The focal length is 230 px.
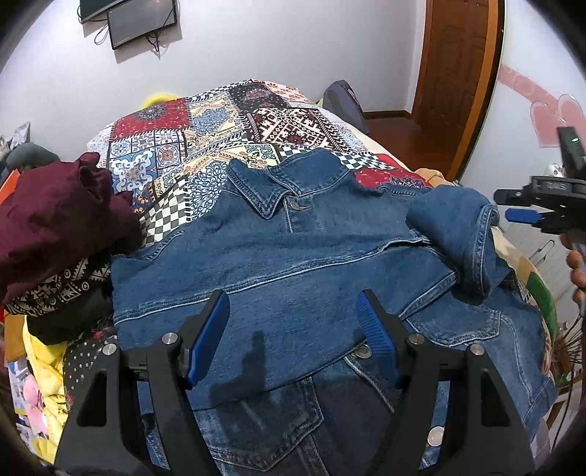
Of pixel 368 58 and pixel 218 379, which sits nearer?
pixel 218 379

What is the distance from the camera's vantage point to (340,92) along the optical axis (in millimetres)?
1290

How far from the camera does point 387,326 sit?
8.1 cm

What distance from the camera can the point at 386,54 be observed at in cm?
126.4

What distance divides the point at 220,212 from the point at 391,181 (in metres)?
0.296

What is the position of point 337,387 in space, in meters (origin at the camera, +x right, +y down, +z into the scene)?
(0.032, 0.110, 0.135)

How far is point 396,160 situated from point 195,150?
0.505 metres

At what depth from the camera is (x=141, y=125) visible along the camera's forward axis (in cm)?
47.5

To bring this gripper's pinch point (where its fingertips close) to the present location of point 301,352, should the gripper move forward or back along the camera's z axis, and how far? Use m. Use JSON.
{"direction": "forward", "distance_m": 0.033}

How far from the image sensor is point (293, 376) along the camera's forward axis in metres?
0.149

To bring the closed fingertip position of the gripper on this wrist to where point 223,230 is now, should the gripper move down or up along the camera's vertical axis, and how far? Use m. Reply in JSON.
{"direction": "up", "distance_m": 0.043}

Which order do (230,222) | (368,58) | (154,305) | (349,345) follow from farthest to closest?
1. (368,58)
2. (230,222)
3. (154,305)
4. (349,345)

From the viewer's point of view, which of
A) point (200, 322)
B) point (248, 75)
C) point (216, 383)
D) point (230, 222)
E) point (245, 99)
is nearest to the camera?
point (200, 322)

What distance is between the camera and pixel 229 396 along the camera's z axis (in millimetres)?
135

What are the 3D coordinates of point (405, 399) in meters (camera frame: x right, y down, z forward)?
(0.032, 0.046, 0.045)

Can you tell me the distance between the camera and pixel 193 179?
0.340 metres

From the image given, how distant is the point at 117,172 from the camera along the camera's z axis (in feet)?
1.326

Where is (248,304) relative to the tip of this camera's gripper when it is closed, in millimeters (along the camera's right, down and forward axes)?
(-40, 26, 63)

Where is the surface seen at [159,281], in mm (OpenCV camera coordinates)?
(-149, 50, 215)

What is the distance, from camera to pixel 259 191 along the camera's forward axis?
0.923ft

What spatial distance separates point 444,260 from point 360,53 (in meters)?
1.746

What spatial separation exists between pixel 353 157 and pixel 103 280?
48.2cm

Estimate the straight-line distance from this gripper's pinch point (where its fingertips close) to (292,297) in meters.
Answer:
0.073

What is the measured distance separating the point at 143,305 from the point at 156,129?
52.0 cm

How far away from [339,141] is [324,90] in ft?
4.004

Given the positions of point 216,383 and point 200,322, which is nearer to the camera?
point 200,322

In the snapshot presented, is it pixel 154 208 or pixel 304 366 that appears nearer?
pixel 304 366
